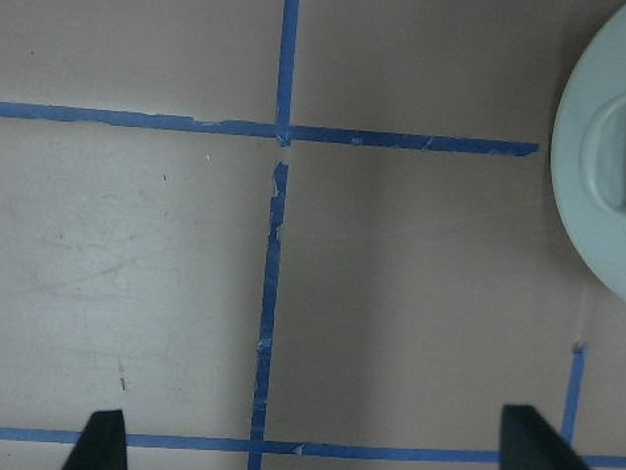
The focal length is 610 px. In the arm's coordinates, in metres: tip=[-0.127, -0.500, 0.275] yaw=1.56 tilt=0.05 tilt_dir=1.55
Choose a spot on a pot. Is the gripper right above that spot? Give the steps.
Pot: pixel (614, 187)
Where the gripper would land: (259, 238)
Offset right in the image ≈ 0.191 m
Offset up in the image ≈ 0.041 m
Image right, in the arm's axes = (cos(yaw), sin(yaw)) = (cos(1.56), sin(1.56)) = (0.011, 1.000)
Image up, in the arm's axes = (-sin(yaw), cos(yaw)) = (-1.000, 0.011)
Move = offset right * image right + offset up * image up = 0.191 * (0.011, 1.000) + 0.041 * (-1.000, 0.011) = (-0.039, 0.191) m
Target = tip + move = (-0.127, -0.500) + (-0.039, 0.191) = (-0.166, -0.309) m
Distance to move = sqrt((-0.039)^2 + 0.191^2) = 0.195 m
Lined up (within 0.02 m)? 0.195 >= 0.02, so no
